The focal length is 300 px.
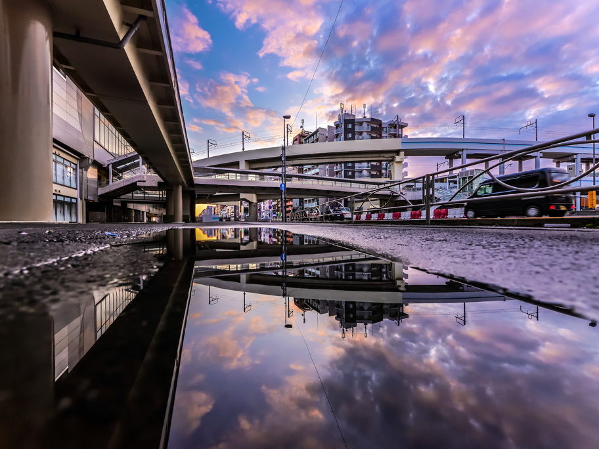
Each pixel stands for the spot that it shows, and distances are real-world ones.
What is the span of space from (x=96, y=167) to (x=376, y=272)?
1481 inches

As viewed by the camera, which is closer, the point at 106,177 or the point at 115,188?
the point at 115,188

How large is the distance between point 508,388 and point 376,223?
11169mm

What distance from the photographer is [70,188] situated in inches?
956

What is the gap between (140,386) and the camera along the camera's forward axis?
0.43m

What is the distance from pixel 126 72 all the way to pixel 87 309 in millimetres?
9514

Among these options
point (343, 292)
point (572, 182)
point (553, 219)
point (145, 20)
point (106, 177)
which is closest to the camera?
point (343, 292)

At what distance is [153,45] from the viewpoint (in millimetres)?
8195

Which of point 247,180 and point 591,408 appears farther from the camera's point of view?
point 247,180

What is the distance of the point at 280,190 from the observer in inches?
1297

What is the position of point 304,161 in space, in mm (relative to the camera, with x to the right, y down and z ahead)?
(797, -9048, 42441)

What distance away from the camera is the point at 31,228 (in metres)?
4.13

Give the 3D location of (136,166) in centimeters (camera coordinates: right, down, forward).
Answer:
(-2225, -798, 4168)

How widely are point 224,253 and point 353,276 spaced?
1388mm

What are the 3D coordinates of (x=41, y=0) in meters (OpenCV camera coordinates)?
(-4.90, -4.26, 5.85)

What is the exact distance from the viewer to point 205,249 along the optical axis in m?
2.65

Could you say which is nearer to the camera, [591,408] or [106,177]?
[591,408]

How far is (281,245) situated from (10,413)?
266 cm

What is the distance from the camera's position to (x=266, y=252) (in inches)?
98.8

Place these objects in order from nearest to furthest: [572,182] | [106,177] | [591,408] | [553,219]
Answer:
[591,408] → [572,182] → [553,219] → [106,177]

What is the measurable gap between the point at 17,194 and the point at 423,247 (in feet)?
23.5

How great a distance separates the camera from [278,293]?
3.47 feet

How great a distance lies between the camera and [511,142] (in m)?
40.9
